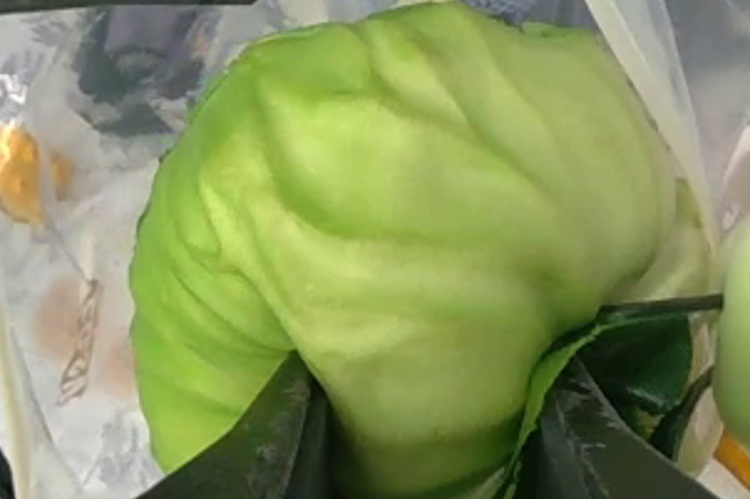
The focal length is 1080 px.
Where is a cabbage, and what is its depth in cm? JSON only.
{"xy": [423, 197], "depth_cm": 12.3}
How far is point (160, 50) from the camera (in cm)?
43.9
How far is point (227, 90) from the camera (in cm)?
13.8
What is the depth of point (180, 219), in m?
0.132
